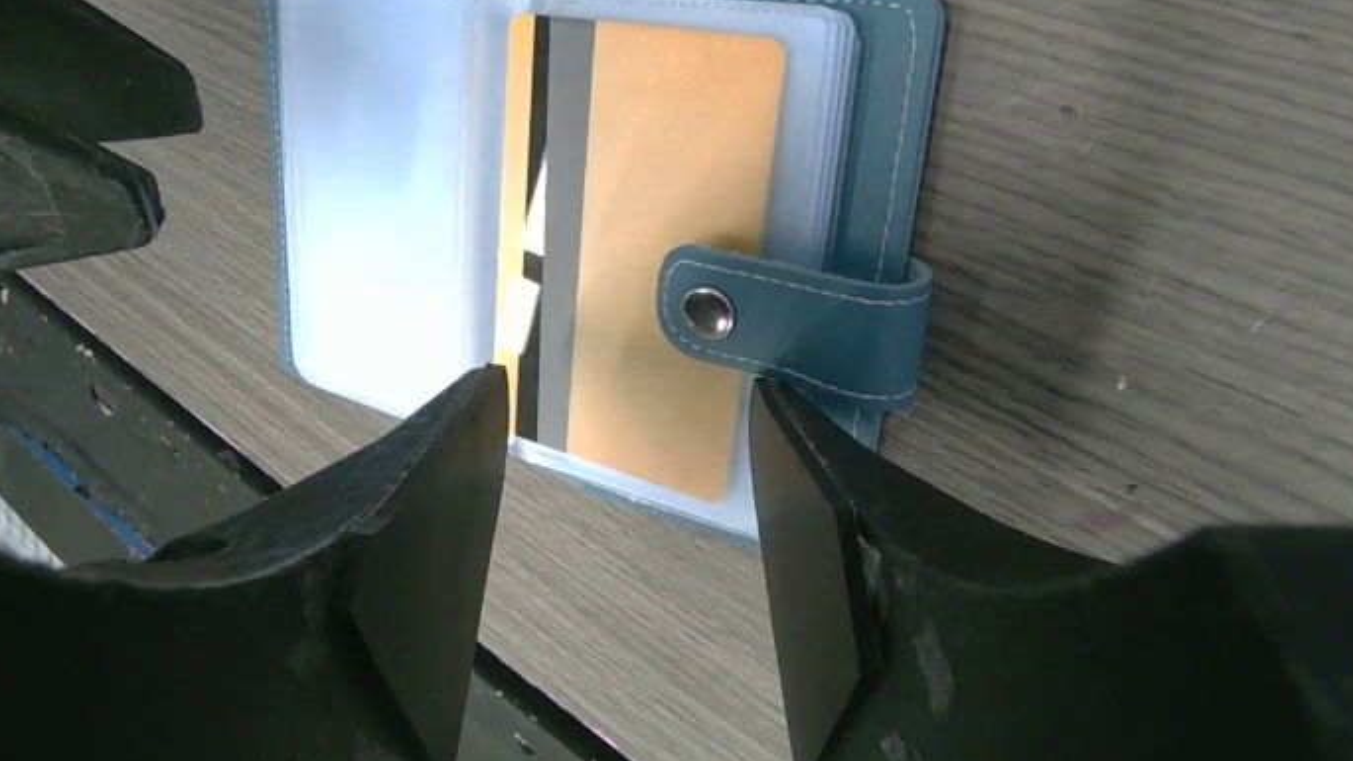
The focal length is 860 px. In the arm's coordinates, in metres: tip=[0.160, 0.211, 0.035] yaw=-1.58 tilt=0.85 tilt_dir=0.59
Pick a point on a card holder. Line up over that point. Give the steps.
Card holder: at (820, 293)
Spot straight below the gripper: (659, 375)
Error right in the image ≈ 0.033 m
Error up in the image ≈ 0.021 m
Image right, in the arm's axes = (cos(yaw), sin(yaw)) = (cos(-1.58), sin(-1.58)) = (-0.009, -1.000)
Image up, in the arm's axes = (-sin(yaw), cos(yaw)) = (1.000, -0.009)
Move = error right × image right + error up × image up = 0.033 × (-0.009, -1.000) + 0.021 × (1.000, -0.009) = (0.021, -0.033) m
New position = tip + move = (0.160, 0.211) + (0.021, -0.033) = (0.181, 0.178) m
Length of the move = √(0.021² + (-0.033)²) = 0.039 m
Lined up to begin with (within 0.02 m)? 0.039 ≥ 0.02, so no
